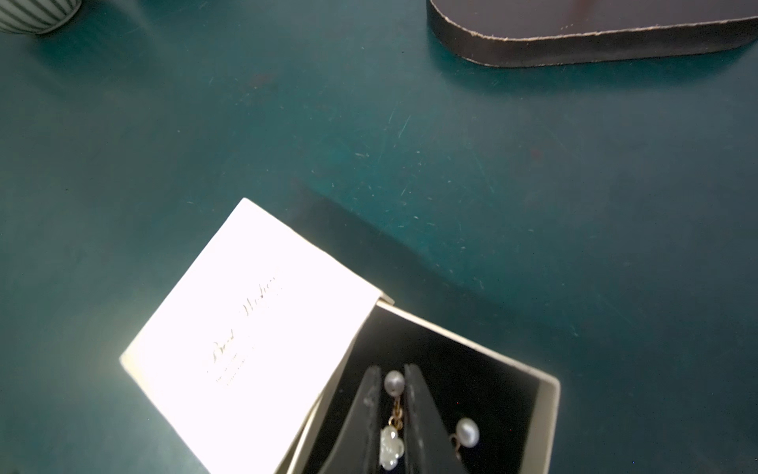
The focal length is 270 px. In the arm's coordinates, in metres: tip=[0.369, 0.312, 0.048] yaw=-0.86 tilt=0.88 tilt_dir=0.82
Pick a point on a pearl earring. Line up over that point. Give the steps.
Pearl earring: pixel (391, 443)
Going straight down, the gripper lands at: (387, 382)
Offset right in the picture ~ 0.001 m
Offset up in the picture ~ -0.019 m
Picture right, in the arm's axes = (cos(yaw), sin(yaw)) = (cos(-0.86), sin(-0.86)) = (0.652, -0.758)
Picture up, in the arm's axes = (-sin(yaw), cos(yaw)) = (0.758, 0.652)
Move = offset right * picture right + offset up * picture up = 0.001 * (0.652, -0.758) + (-0.019) * (0.758, 0.652) = (-0.014, -0.013) m
New position = tip + move = (0.369, 0.312) + (-0.014, -0.013) = (0.355, 0.299) m
Distance to move = sqrt((-0.014)**2 + (-0.013)**2) = 0.019 m
Lined up to begin with (within 0.02 m)? 0.019 < 0.02, so yes
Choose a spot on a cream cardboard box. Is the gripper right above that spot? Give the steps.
Cream cardboard box: pixel (248, 358)
Going straight down, the gripper lands at: (387, 382)
Offset right in the picture ~ -0.054 m
Offset up in the picture ~ 0.007 m
Picture right, in the arm's axes = (cos(yaw), sin(yaw)) = (cos(-0.86), sin(-0.86)) = (0.652, -0.758)
Picture up, in the arm's axes = (-sin(yaw), cos(yaw)) = (0.758, 0.652)
Move = offset right * picture right + offset up * picture up = -0.054 * (0.652, -0.758) + 0.007 * (0.758, 0.652) = (-0.030, 0.045) m
New position = tip + move = (0.369, 0.312) + (-0.030, 0.045) = (0.339, 0.357) m
Distance to move = sqrt((-0.030)**2 + 0.045**2) = 0.054 m
Lined up (within 0.02 m)? 0.054 >= 0.02, so no
